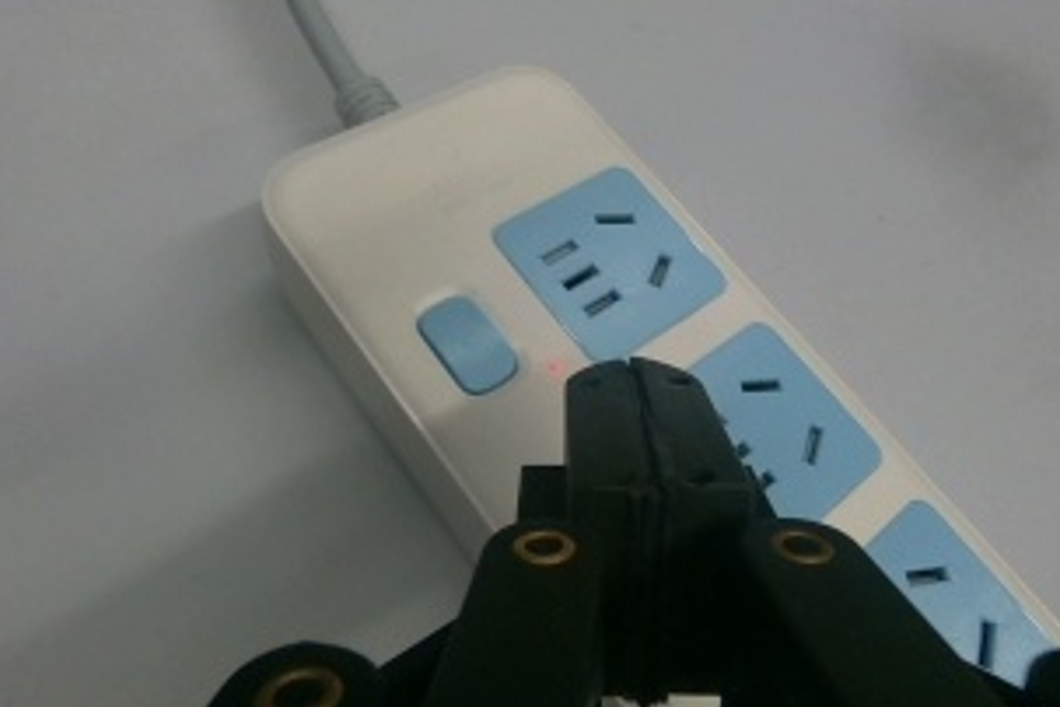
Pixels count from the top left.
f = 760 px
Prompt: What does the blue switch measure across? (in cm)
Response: Roughly 1.2 centimetres.

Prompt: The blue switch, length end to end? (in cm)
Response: I make the blue switch about 1.8 centimetres.

